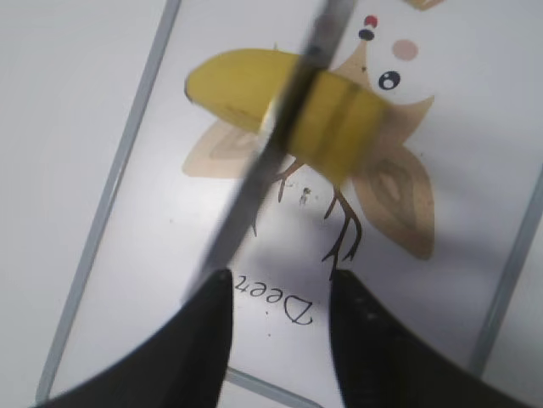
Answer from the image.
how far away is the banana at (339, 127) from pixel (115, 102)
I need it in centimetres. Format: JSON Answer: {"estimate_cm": 12.9}
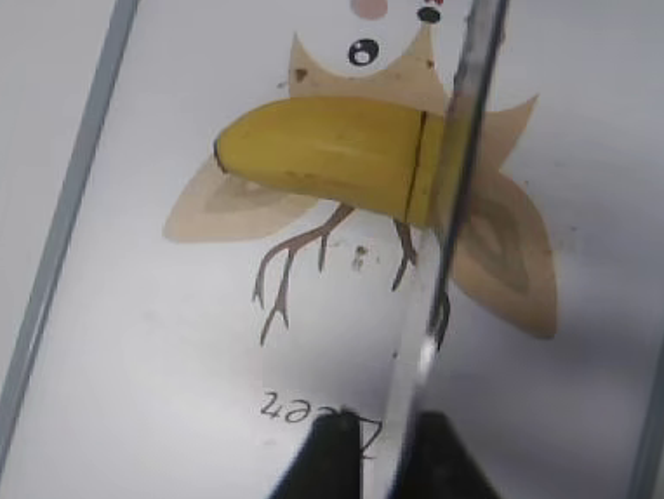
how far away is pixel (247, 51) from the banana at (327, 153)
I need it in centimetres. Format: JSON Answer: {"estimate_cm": 5.9}
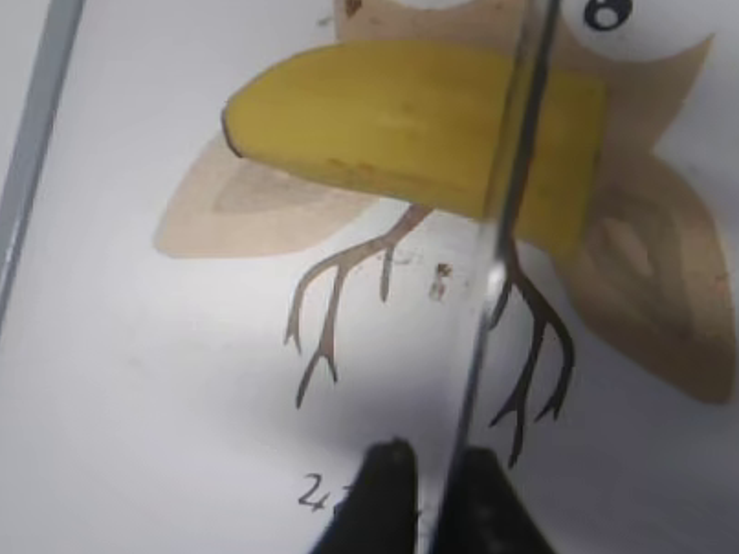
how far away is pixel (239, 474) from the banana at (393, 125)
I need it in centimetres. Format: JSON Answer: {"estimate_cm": 9.3}
